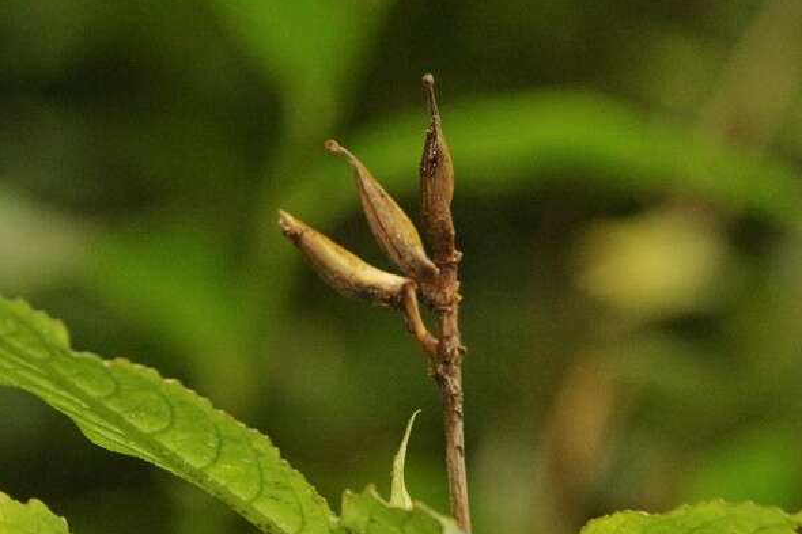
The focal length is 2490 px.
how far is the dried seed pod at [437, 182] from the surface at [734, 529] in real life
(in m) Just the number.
0.047

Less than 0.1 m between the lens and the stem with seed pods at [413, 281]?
no

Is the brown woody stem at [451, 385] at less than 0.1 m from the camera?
no

